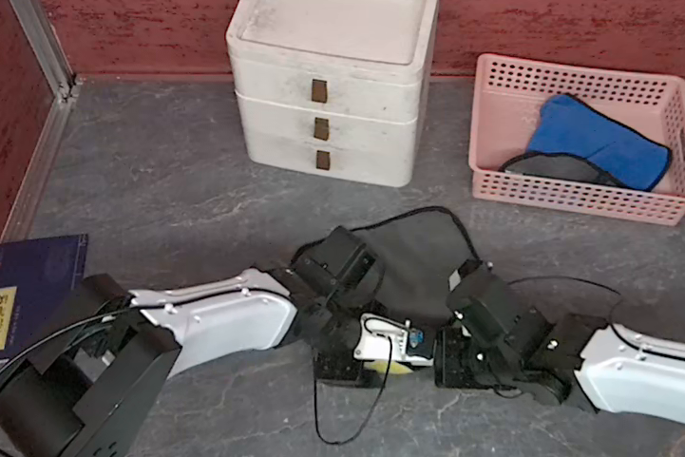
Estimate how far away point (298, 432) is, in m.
0.85
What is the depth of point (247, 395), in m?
0.88
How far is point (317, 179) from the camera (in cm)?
109.3
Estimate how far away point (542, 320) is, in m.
0.70
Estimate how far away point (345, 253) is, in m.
0.74
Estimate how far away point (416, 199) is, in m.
1.08
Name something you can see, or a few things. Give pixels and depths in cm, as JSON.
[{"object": "blue grey dishcloth", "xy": [572, 139], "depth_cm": 114.1}, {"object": "white three-drawer storage unit", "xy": [332, 51], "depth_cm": 92.7}]
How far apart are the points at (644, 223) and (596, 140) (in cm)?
17.5
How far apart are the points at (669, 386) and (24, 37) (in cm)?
107.9
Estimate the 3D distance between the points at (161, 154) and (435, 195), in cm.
45.1
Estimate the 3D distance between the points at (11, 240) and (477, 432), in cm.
75.4
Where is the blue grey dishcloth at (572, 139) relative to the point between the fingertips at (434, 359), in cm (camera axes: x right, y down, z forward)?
25.6, -28.4, 26.1
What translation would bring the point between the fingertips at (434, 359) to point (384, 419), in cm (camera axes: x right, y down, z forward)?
-6.5, 6.9, -1.8
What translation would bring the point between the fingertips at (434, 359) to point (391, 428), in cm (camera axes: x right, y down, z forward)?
-5.6, 7.7, -2.7
